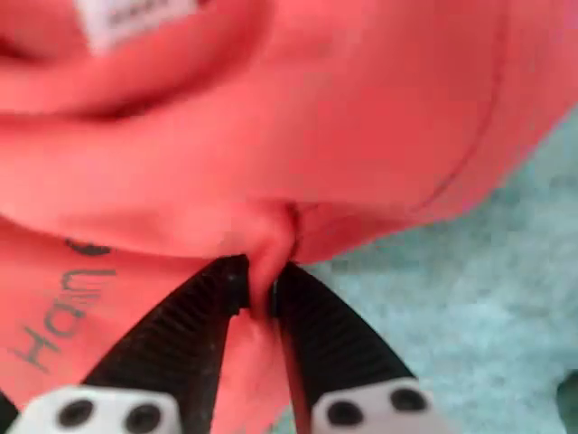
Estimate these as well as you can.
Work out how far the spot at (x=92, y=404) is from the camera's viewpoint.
7.2 centimeters
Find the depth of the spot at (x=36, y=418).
7.3 centimeters
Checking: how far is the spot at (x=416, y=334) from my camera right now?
14.3 centimeters
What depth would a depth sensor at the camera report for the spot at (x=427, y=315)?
13.2 centimeters
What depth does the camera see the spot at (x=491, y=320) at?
13.0 centimeters
